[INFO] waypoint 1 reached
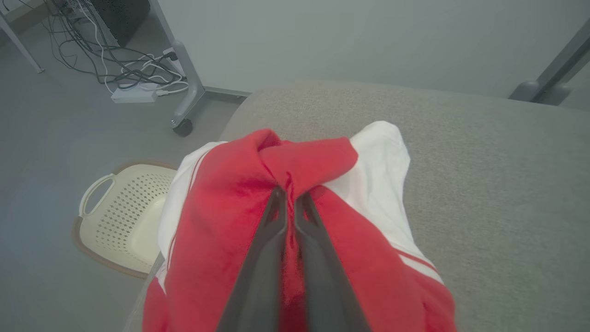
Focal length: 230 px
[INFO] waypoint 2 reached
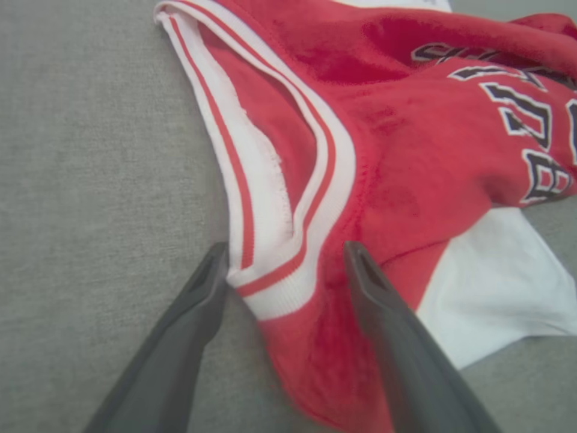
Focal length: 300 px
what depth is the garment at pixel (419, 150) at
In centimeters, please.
11 centimetres

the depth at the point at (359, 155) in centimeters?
12 centimetres

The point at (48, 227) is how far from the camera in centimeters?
10 centimetres

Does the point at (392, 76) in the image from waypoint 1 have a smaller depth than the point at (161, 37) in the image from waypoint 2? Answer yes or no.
no

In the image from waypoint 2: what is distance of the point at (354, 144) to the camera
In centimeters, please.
12 centimetres

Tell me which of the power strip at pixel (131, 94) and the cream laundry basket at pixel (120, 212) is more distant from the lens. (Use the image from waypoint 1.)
the power strip

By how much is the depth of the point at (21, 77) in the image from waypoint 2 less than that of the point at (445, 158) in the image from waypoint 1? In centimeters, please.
12 centimetres

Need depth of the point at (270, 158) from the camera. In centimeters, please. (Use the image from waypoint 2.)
12 centimetres

